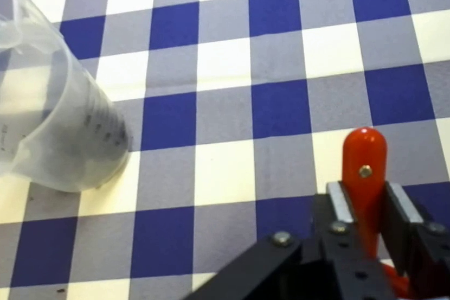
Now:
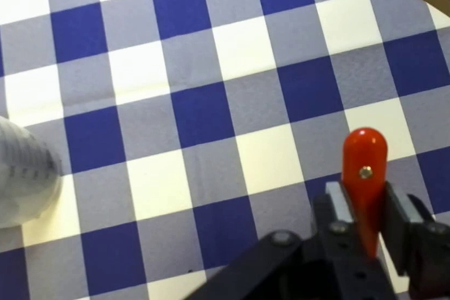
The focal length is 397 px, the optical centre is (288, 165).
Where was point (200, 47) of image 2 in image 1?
[288, 46]
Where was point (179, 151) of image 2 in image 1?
[251, 141]
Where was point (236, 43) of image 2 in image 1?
[324, 45]
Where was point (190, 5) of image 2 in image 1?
[283, 9]
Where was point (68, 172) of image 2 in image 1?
[136, 148]
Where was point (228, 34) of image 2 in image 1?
[317, 36]
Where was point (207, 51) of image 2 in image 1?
[294, 50]
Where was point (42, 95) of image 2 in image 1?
[128, 76]
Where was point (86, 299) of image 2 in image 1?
[126, 280]
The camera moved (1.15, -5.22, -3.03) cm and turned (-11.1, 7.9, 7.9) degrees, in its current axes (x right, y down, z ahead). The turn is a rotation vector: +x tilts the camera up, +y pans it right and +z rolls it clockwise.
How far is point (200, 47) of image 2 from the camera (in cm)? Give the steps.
In image 1: (288, 46)
Lens distortion: small
With the camera's turn undone = (288, 46) rotated by (11.1, -7.9, -7.9) degrees = (207, -41)
Parallax in y = -41 − 47 = -88 px
Pixels from centre = -41 − 165 = -206 px
Depth = (focal length × move down − pixels from centre × move ahead) / parallax = (397 × (-5.22) − (-206) × (-3.03)) / (-88) = (-2072.34 − 624.18) / (-88) = -2696.52 / (-88) = 30.6 cm
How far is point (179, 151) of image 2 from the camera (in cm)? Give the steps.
In image 1: (251, 141)
Lens distortion: small
With the camera's turn undone = (251, 141) rotated by (11.1, -7.9, -7.9) degrees = (184, 70)
Parallax in y = 70 − 151 = -81 px
Pixels from centre = 70 − 165 = -95 px
Depth = (focal length × move down − pixels from centre × move ahead) / parallax = (397 × (-5.22) − (-95) × (-3.03)) / (-81) = (-2072.34 − 287.85) / (-81) = -2360.19 / (-81) = 29.1 cm
